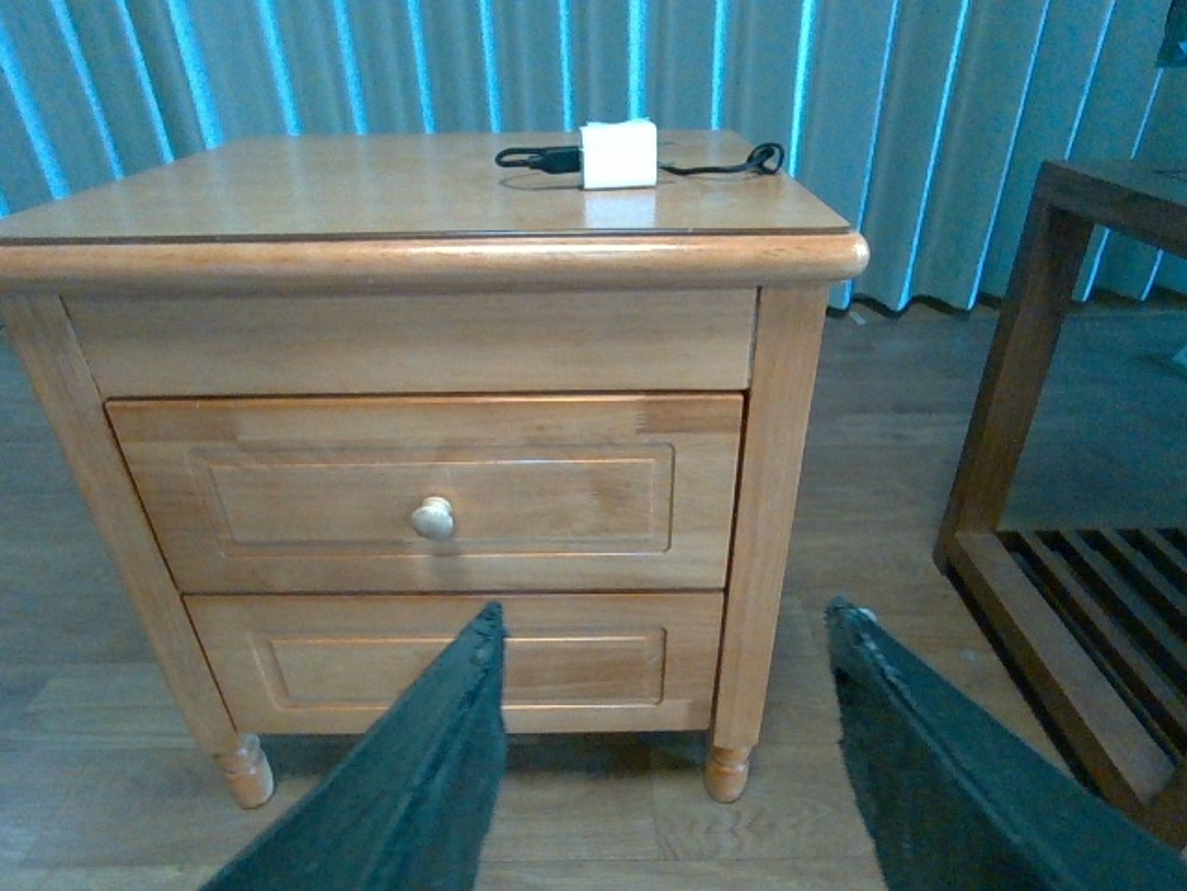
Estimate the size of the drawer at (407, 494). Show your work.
True size ≈ 37.0 cm
Edges: (142, 497), (734, 491)
Apparent size = sqrt((734 - 142)^2 + (497 - 491)^2) = 592 px
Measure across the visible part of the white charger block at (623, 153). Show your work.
True size ≈ 4.6 cm
Edges: (583, 156), (657, 152)
Apparent size = sqrt((657 - 583)^2 + (156 - 152)^2) = 74 px
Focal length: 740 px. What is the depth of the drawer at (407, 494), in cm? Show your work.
Distance = focal length * true size / apparent size = 740 * 37.0 / 592 = 46.2 cm
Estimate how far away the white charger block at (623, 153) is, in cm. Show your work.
Distance = focal length * true size / apparent size = 740 * 4.6 / 74 = 46.0 cm
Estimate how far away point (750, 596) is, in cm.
50.7
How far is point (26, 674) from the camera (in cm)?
78.7
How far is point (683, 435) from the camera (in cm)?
43.6
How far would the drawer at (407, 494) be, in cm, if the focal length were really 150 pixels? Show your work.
Distance = focal length * true size / apparent size = 150 * 37.0 / 592 = 9.4 cm
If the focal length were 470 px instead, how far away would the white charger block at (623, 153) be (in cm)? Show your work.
Distance = focal length * true size / apparent size = 470 * 4.6 / 74 = 29.2 cm
